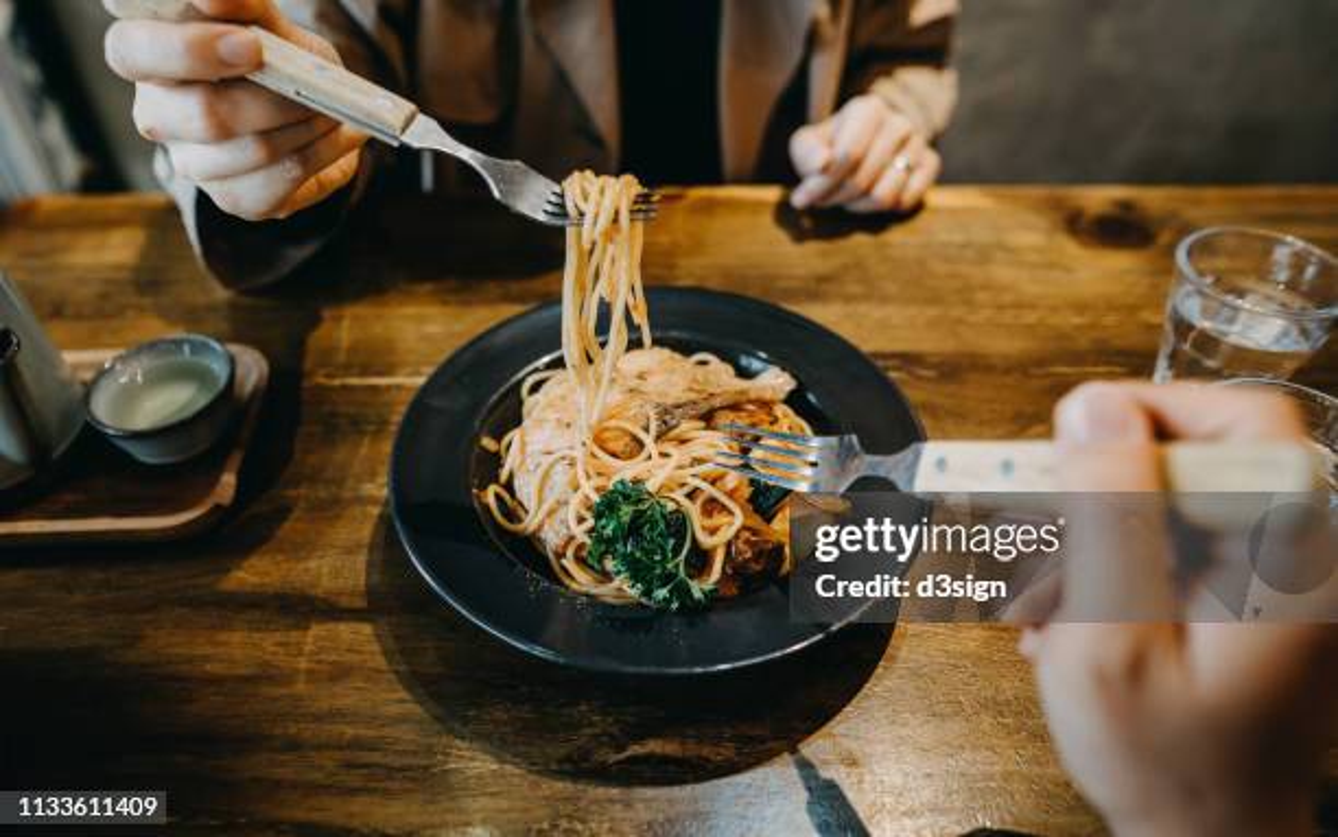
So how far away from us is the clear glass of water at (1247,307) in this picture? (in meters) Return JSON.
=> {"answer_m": 0.524}
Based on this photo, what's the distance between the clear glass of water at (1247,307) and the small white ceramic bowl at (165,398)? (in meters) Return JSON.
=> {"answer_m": 0.515}
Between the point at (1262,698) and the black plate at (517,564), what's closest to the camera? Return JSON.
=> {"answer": "point at (1262,698)"}
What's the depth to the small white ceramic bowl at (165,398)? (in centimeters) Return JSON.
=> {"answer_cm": 51.1}
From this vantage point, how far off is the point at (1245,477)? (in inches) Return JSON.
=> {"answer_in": 12.2}
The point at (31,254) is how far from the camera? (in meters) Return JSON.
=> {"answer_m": 0.626}
